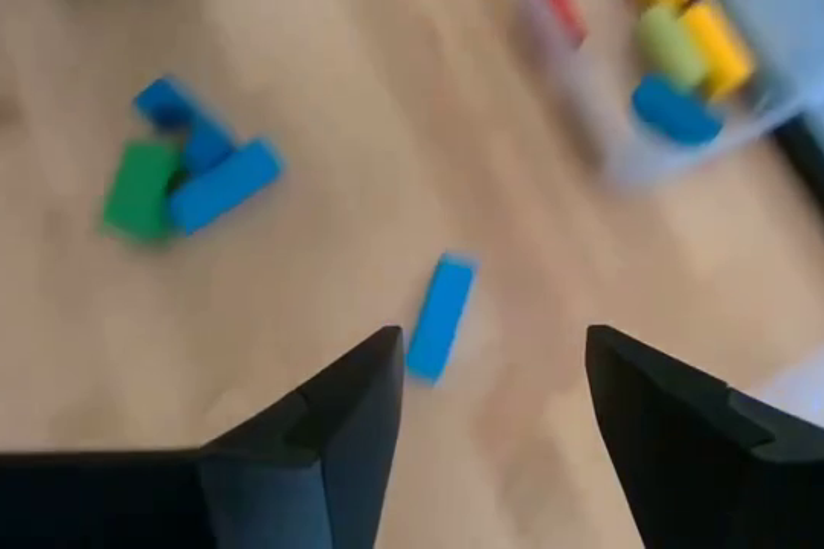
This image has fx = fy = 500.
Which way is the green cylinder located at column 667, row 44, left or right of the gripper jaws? right
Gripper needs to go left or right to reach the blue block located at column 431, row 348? left
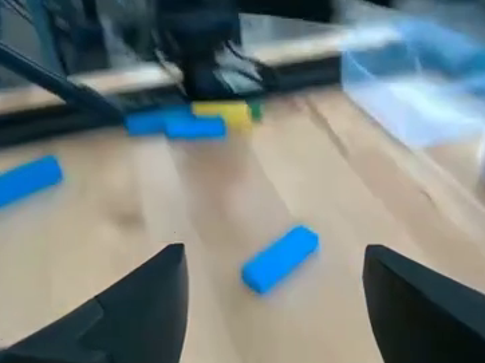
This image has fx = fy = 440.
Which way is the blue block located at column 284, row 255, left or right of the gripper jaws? right
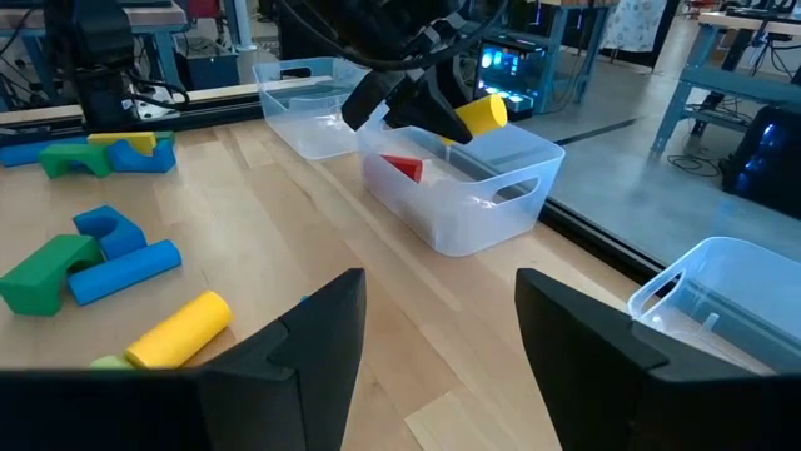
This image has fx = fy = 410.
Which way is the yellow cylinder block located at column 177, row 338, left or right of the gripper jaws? left
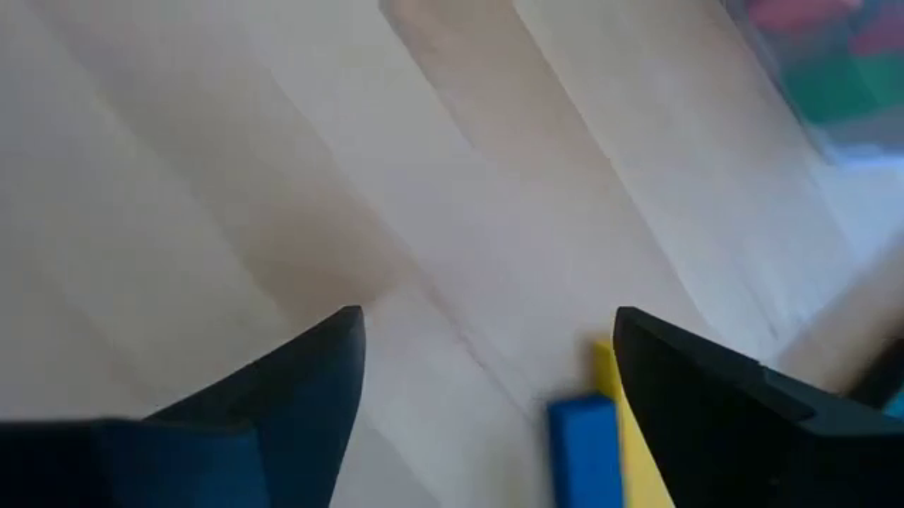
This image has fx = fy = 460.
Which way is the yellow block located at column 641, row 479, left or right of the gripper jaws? right
